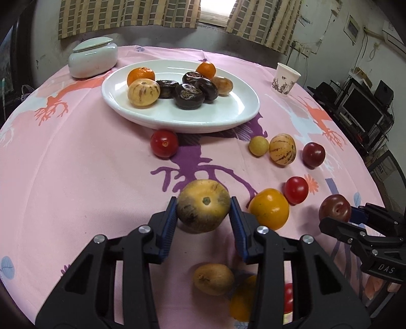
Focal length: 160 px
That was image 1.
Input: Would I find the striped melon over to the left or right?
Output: Right
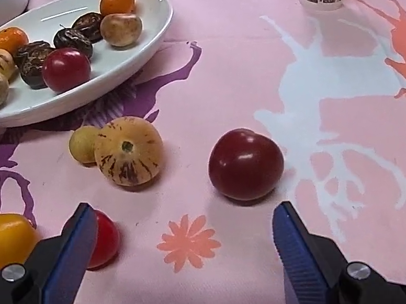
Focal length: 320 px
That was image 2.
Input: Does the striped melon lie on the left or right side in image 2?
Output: Left
